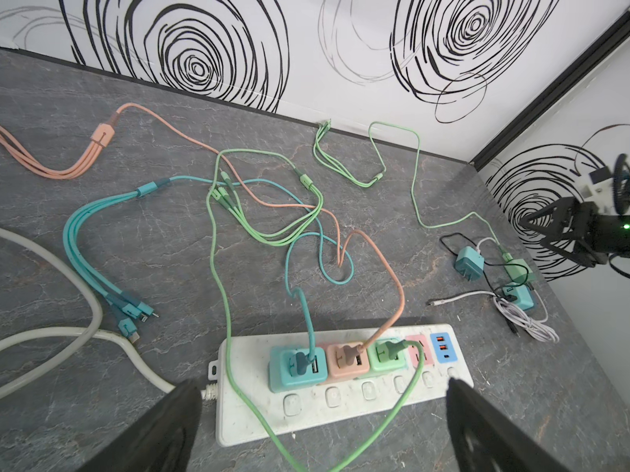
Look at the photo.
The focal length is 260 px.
distance from pixel (147, 194) to the long white power strip at (311, 423): 29.5 cm.
the long white power strip at (311, 423) camera distance: 23.5 cm.
spatial distance pixel (58, 37) to pixel (580, 326): 106.8 cm.
